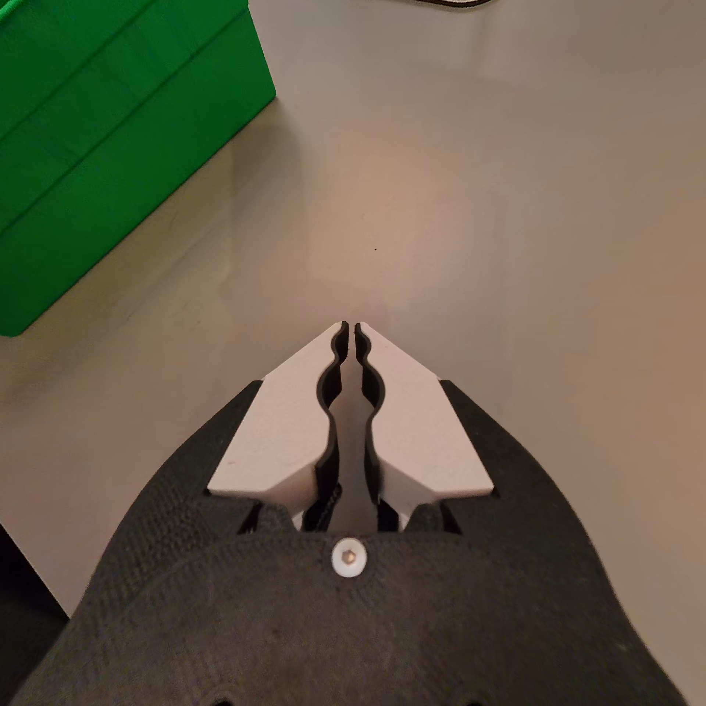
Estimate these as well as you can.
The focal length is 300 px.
Checking: how far is point (617, 186) from my camera right now?
a. 15.7 cm
b. 9.9 cm
a. 15.7 cm
When you look at this photo, can you tell me which of the two, point (183, 459) or point (591, 472), is positioned farther away from the camera that took it?
a. point (183, 459)
b. point (591, 472)
b. point (591, 472)
Could you figure out which of point (323, 486) and point (66, 336) is farther away?
a. point (323, 486)
b. point (66, 336)
b. point (66, 336)
Estimate depth: point (160, 159).
a. 19.8 cm
b. 9.7 cm
a. 19.8 cm
Check: point (256, 347) nearer than 7 cm to camera?
a. Yes
b. No
b. No
What's the as-the-crow-flies distance from point (617, 186) to point (183, 459)?
a. 7.9 cm
b. 23.0 cm
c. 13.5 cm
d. 39.3 cm
b. 23.0 cm
